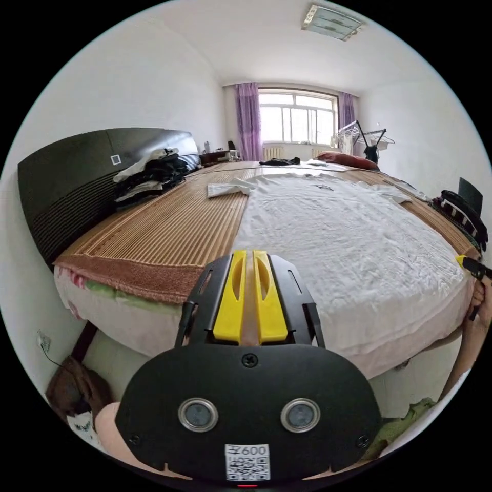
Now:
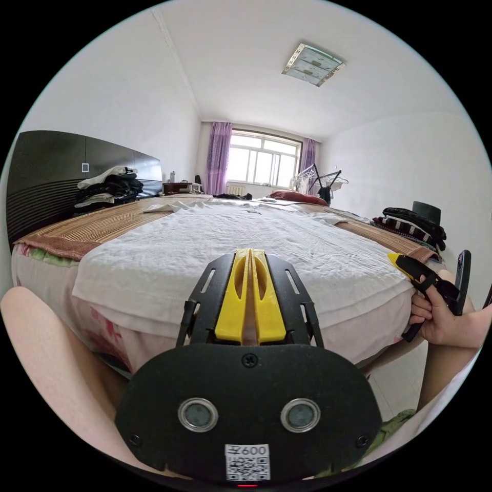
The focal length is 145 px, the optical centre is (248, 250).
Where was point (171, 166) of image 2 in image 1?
[202, 136]
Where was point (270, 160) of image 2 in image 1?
[305, 116]
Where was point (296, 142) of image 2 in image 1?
[331, 96]
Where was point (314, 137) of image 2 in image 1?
[350, 91]
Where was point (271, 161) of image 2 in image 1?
[307, 117]
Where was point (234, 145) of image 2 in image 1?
[263, 104]
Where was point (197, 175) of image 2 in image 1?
[229, 141]
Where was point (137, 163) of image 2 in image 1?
[168, 140]
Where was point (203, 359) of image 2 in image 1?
on the gripper
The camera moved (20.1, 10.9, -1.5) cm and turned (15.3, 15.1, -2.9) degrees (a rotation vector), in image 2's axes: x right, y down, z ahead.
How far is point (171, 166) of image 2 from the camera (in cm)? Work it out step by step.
Match in image 1: (202, 136)
Lens distortion: too large to triangulate
Estimated depth ≈ 271.8 cm
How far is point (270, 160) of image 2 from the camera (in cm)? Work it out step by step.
Match in image 1: (305, 116)
Lens distortion: too large to triangulate
Estimated depth ≈ 477.1 cm
